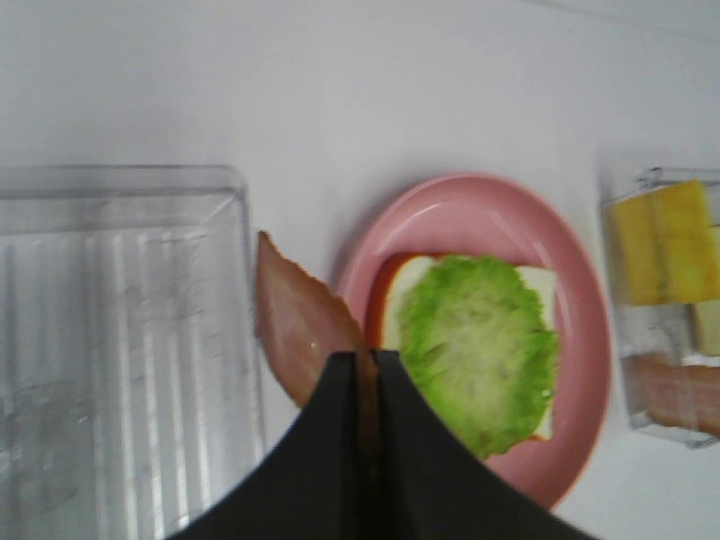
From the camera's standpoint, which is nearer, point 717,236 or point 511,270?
point 511,270

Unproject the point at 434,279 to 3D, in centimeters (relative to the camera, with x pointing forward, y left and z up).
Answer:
(32.5, -4.5, -2.0)

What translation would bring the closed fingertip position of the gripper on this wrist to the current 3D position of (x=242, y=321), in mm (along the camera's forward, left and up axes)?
(172, 61, -8)

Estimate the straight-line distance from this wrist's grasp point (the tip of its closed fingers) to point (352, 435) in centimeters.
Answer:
3.2

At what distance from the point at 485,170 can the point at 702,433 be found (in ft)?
0.754

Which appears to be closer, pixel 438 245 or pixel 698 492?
pixel 438 245

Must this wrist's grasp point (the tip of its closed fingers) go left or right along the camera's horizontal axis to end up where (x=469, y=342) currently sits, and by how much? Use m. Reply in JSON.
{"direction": "right", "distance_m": 0.066}

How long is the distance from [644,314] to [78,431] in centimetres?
37.6

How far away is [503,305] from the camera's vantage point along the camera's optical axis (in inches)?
13.54

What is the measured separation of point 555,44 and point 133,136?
338 millimetres

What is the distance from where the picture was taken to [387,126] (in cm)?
35.9

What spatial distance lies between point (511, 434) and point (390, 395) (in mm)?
266

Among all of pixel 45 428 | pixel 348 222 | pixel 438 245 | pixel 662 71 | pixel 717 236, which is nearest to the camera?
pixel 45 428

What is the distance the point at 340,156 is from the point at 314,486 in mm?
281

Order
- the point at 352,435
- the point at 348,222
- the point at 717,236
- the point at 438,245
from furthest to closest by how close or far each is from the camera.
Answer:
the point at 717,236, the point at 438,245, the point at 348,222, the point at 352,435

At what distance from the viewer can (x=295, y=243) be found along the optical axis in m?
0.315

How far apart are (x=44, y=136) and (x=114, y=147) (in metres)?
0.030

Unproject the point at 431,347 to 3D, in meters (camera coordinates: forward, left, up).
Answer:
(0.314, -0.041, -0.057)

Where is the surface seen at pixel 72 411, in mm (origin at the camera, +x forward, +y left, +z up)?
(249, 127, -74)

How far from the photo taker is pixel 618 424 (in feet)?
1.383

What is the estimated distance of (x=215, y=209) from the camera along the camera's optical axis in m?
0.260

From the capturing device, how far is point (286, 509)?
0.065 meters

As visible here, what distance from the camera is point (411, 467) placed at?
2.95 inches

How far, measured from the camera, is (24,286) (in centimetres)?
24.9

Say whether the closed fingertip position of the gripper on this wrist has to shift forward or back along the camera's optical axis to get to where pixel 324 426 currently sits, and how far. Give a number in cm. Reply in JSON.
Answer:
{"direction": "back", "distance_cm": 3.5}

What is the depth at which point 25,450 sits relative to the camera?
238 mm
